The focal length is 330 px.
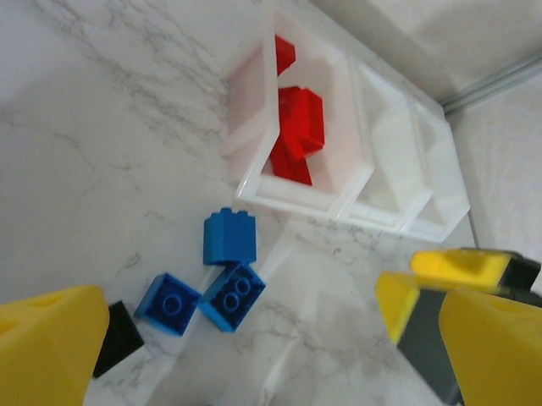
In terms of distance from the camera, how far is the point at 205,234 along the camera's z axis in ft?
0.903

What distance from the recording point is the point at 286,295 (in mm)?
315

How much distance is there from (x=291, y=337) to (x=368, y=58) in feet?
1.637

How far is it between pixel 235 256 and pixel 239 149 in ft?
0.310

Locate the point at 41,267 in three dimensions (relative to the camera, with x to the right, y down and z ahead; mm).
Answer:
(-140, 41, 202)

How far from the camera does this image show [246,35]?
389 millimetres

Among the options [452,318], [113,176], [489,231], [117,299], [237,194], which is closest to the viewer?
[452,318]

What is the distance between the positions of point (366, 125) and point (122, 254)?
0.259 metres

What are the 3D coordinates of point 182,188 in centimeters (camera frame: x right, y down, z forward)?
(-7.3, -1.1, 27.9)

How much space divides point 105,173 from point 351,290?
0.912ft

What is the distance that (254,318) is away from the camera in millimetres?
285

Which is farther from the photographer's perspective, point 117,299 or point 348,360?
point 348,360

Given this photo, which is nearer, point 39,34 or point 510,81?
point 39,34

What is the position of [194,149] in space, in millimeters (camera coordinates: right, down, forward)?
(-68, -47, 298)

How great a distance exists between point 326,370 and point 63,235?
257 millimetres

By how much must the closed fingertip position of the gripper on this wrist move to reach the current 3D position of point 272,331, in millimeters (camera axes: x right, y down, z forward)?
(1, 86, 197)

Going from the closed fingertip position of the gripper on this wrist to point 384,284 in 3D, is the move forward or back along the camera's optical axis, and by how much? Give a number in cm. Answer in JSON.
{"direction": "forward", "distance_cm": 9.6}

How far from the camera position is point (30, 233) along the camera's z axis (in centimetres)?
20.3

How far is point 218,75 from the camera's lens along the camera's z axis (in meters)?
0.342

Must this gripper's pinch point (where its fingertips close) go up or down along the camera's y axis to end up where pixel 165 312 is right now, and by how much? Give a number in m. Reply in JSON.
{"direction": "down", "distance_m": 0.044}

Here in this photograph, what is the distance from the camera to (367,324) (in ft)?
1.233

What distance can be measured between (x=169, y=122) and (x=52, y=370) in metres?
0.246

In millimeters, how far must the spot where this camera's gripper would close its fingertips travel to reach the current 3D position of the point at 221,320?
165

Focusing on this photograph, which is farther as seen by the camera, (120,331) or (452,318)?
(120,331)

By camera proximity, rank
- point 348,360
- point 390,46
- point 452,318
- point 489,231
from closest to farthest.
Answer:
point 452,318 → point 348,360 → point 390,46 → point 489,231

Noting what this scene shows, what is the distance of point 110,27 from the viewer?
0.279m

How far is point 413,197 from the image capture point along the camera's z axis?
1.312 feet
